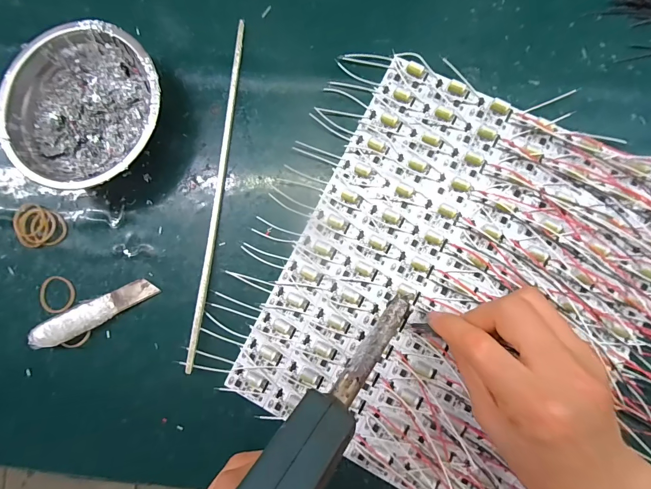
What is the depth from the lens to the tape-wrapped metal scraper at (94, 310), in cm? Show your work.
Edges: (29, 345), (152, 283)
True span across the view ≈ 11.1 cm
Span in pixels = √((152 - 29)² + (345 - 283)²) = 138 px
Focal length ≈ 350 px
Distance from the camera = focal length × true span / span in pixels = 350 × 11.1 / 138 = 28.2 cm
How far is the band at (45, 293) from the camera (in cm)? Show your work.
Edges: (57, 275), (57, 314)
True span across the view ≈ 3.2 cm
Span in pixels = 314 - 275 = 39 px
Distance from the camera = focal length × true span / span in pixels = 350 × 3.2 / 39 = 28.7 cm
